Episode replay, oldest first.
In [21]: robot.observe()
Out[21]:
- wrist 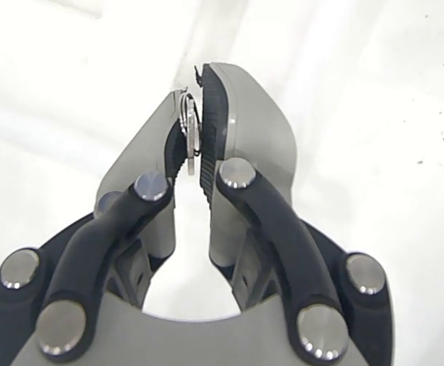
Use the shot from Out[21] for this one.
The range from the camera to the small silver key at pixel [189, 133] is 11.1 centimeters.
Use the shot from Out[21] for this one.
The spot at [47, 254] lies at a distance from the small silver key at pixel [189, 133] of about 5.1 centimeters.
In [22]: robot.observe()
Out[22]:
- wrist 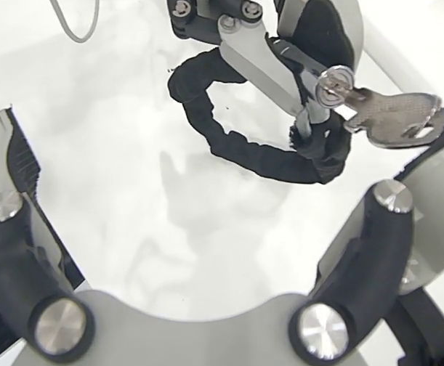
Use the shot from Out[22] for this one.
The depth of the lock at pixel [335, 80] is 13.5 centimeters.
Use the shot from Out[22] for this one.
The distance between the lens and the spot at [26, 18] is 38.0 centimeters.
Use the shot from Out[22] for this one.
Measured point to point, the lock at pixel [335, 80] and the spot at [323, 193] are 27.1 centimeters apart.
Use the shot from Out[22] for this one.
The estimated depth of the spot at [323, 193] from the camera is 39.4 centimeters.
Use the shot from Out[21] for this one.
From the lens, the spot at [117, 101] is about 18.4 centimeters away.
